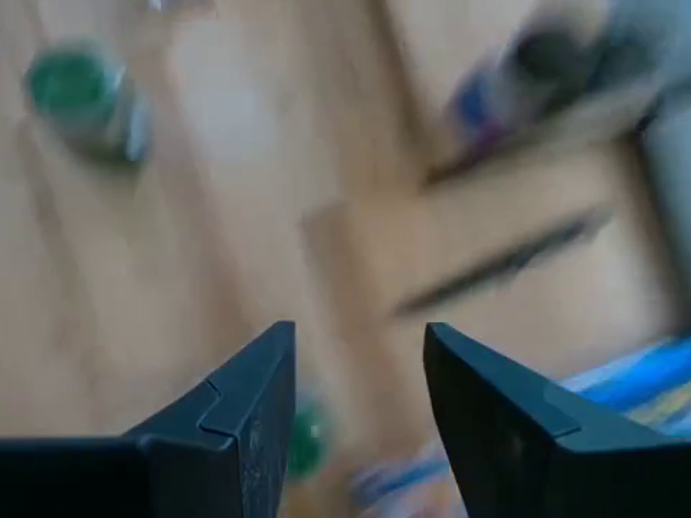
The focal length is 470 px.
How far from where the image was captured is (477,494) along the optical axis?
0.265ft

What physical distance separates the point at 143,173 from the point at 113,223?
0.043 m

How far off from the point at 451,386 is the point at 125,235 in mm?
307

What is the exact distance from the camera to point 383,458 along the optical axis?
36.0 centimetres

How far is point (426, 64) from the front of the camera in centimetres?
35.1

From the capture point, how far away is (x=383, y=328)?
14.66 inches

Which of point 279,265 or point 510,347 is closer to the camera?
point 279,265

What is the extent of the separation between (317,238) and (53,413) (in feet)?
0.746

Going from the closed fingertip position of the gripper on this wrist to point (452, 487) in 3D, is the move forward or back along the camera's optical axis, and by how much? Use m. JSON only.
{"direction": "forward", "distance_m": 0.202}

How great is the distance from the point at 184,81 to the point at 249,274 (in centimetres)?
15.7

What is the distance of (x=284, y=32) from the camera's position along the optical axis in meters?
0.372

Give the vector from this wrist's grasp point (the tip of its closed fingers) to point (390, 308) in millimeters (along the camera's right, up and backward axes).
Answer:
(31, -21, -265)

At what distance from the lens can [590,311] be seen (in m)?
0.416

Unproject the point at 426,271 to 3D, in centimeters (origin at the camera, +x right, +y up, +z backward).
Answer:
(6.6, -1.0, -38.5)

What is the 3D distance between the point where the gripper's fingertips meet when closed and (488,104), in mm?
248

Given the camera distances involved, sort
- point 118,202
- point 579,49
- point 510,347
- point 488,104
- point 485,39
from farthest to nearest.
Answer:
point 510,347 > point 485,39 > point 118,202 > point 488,104 > point 579,49

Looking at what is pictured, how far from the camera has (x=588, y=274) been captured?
0.418m

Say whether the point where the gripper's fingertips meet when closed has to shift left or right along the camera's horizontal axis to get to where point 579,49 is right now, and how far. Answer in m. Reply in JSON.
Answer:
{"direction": "right", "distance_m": 0.122}

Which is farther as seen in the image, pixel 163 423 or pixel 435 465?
pixel 435 465

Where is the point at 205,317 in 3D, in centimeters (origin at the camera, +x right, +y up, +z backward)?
(-10.5, -4.3, -34.2)

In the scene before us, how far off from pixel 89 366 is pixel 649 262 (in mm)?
476

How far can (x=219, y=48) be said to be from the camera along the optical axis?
0.359 metres

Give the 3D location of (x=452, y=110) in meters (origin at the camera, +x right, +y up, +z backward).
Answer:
(0.079, 0.110, -0.348)

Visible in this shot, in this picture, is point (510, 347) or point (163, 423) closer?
point (163, 423)

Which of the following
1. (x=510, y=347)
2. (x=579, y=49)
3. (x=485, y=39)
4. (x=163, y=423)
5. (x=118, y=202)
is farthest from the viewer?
(x=510, y=347)

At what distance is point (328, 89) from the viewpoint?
0.377 meters

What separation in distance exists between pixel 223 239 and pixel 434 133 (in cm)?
19.5
